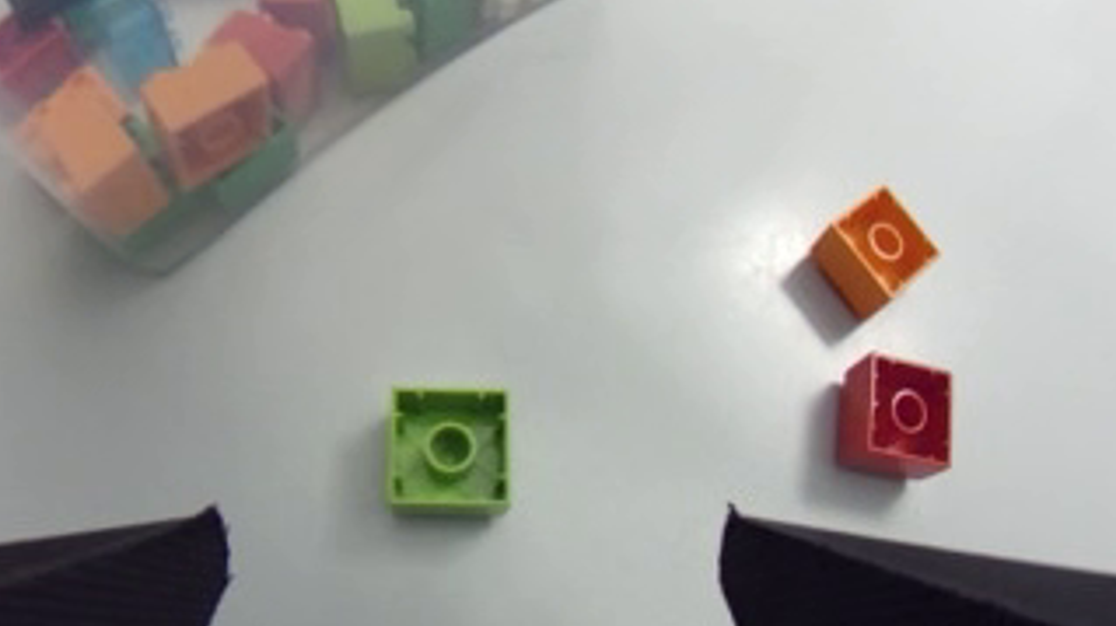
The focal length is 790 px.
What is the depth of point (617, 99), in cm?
27.3
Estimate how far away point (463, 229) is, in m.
0.251
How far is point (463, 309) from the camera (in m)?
0.241
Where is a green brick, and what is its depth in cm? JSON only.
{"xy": [446, 421], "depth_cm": 21.8}
